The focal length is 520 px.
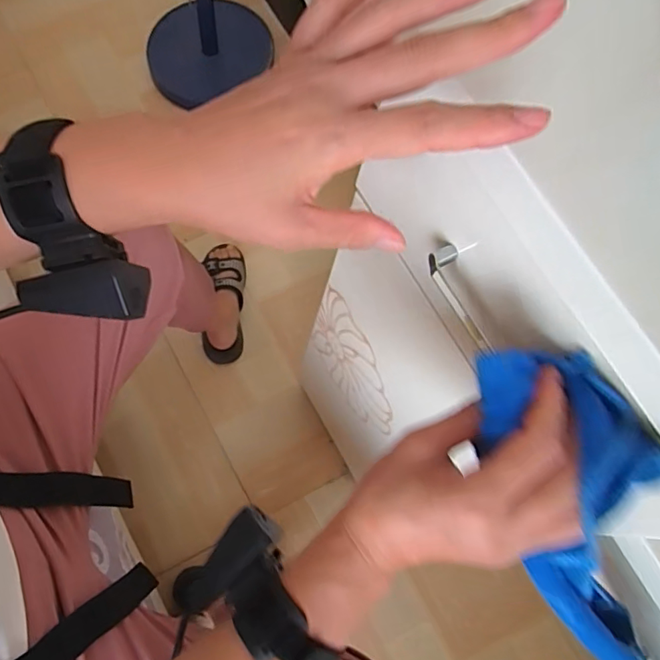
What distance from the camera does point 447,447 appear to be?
0.291 metres

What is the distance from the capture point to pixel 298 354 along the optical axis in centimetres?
103.5

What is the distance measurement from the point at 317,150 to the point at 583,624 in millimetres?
321

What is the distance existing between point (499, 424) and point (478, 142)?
0.434 feet

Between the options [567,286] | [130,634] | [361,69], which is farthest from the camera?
[130,634]

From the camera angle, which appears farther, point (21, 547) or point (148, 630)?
point (148, 630)

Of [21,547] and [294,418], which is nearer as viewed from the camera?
[21,547]

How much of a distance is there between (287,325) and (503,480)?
83.0 cm

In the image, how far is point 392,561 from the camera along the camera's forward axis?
0.939 ft

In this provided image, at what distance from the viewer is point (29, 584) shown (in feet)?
1.147

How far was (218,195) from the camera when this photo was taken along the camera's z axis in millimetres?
243

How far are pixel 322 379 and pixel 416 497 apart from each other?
75.0cm

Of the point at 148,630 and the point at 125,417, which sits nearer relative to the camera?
the point at 148,630

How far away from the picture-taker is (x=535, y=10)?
22.2 cm

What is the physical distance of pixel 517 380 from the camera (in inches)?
10.70

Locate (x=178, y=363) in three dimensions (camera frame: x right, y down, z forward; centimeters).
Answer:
(-31.7, 7.2, 103.4)

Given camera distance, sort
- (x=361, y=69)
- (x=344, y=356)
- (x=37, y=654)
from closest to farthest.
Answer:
1. (x=361, y=69)
2. (x=37, y=654)
3. (x=344, y=356)

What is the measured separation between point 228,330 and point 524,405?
73.3 cm

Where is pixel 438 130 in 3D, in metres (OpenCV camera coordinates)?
(0.040, -0.076, 0.222)

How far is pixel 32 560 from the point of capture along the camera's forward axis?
1.195 feet

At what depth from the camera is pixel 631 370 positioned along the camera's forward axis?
253mm

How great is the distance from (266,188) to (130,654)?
0.412 m

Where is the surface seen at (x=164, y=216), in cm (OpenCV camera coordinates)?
(-8.2, -5.4, 25.2)
